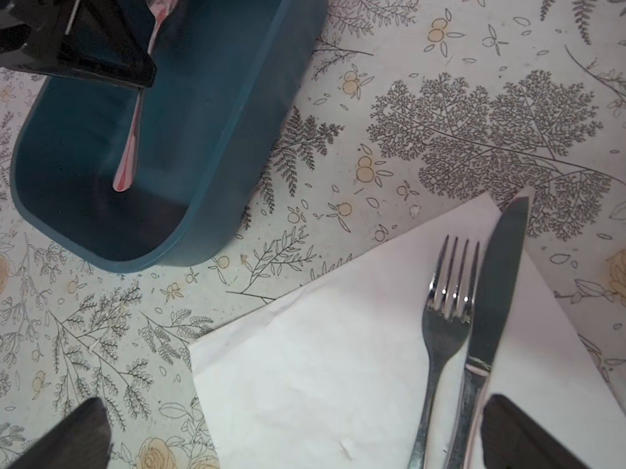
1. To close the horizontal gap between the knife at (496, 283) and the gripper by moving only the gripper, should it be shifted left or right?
right
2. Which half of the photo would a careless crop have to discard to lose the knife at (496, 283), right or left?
right
